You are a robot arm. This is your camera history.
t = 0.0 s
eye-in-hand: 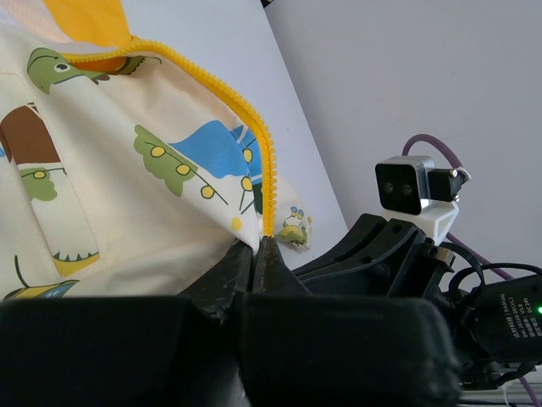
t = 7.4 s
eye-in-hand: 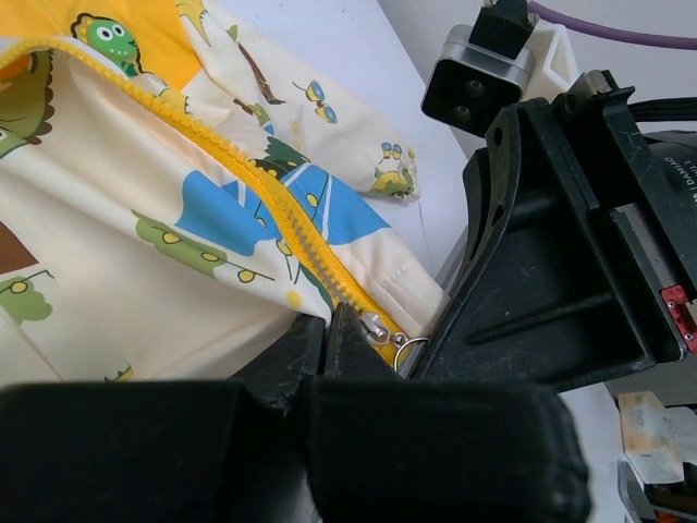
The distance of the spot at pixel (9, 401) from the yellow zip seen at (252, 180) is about 12.6 cm.
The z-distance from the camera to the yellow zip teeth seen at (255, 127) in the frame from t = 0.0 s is 15.1 cm.
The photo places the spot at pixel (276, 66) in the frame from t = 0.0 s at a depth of 75.3 cm.
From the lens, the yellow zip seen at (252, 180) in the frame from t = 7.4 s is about 15.2 cm away.
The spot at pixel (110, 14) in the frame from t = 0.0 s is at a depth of 35.0 cm.
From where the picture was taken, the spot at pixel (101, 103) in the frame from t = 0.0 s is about 15.5 cm away.
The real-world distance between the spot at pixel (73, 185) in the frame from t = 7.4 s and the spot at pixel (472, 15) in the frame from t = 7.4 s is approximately 65.8 cm.
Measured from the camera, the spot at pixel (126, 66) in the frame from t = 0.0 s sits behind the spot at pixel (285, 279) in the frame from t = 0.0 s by 8.5 cm.
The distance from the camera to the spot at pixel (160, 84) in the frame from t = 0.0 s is 17.3 cm.
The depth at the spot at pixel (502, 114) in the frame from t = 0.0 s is 62.4 cm.
